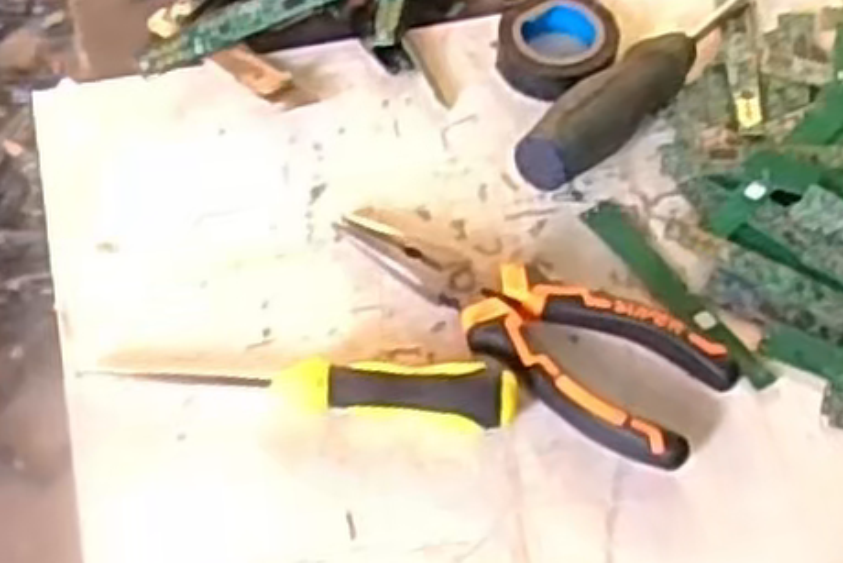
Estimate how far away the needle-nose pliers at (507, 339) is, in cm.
49.3
